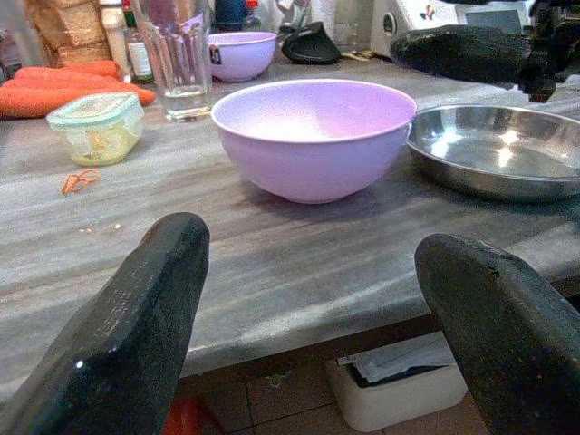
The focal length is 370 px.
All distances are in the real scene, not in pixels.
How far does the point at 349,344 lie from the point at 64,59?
0.649m

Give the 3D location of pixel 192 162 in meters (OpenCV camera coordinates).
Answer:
(-0.092, -0.049, 0.336)

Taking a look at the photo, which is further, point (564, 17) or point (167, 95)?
point (167, 95)

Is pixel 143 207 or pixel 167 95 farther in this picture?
pixel 167 95

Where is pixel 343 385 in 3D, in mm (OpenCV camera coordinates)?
(101, 336, 719)

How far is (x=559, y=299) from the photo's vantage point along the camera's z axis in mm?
65

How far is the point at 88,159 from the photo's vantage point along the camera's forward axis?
0.329 metres

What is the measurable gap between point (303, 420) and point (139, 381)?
912mm

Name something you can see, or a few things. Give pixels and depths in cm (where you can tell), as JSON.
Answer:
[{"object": "steel plate", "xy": [494, 159], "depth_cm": 30.7}, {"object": "bowl", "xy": [313, 135]}]

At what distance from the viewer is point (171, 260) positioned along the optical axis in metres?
0.073

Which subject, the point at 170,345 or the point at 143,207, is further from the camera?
the point at 143,207

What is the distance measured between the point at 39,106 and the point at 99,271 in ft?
1.223

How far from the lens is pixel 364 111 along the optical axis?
29.9 centimetres

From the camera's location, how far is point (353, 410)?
76.3 centimetres

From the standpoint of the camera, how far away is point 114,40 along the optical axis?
1.940 feet

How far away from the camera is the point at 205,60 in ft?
1.395

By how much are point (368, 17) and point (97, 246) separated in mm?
674

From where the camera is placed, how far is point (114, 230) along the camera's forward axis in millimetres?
246
